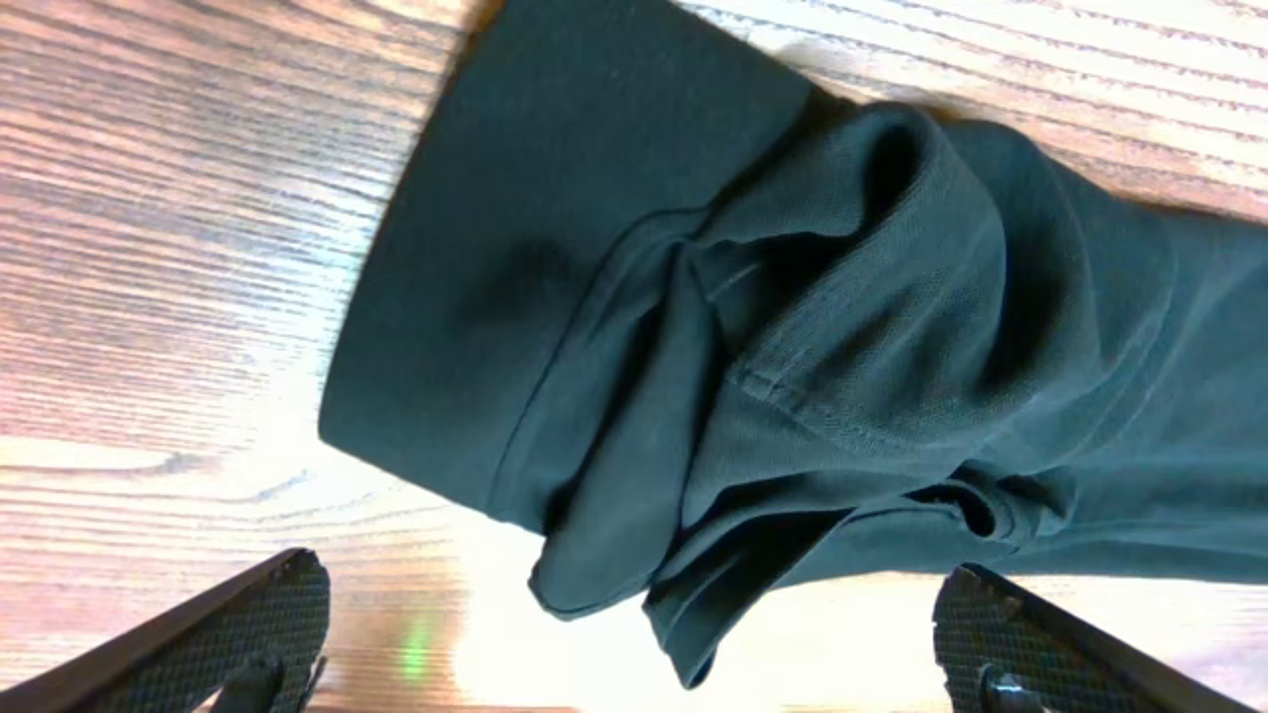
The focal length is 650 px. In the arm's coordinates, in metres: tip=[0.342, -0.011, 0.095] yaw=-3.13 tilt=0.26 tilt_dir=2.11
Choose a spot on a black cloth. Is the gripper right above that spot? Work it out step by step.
Black cloth: at (767, 337)
Spot straight below the gripper: (585, 246)
Gap right in the image ≈ 0.046 m
Gap up in the image ≈ -0.017 m
Image right, in the arm's axes = (cos(yaw), sin(yaw)) = (cos(-3.13), sin(-3.13)) = (-1.000, -0.012)
Image up, in the arm's axes = (-sin(yaw), cos(yaw)) = (0.012, -1.000)
Move = gap right * image right + gap up * image up = 0.046 * (-1.000, -0.012) + (-0.017) * (0.012, -1.000) = (-0.046, 0.016) m
Target = tip + move = (0.342, -0.011) + (-0.046, 0.016) = (0.296, 0.005) m
Distance to move = sqrt((-0.046)^2 + 0.016^2) = 0.049 m
Lined up (within 0.02 m)? 0.049 >= 0.02, so no
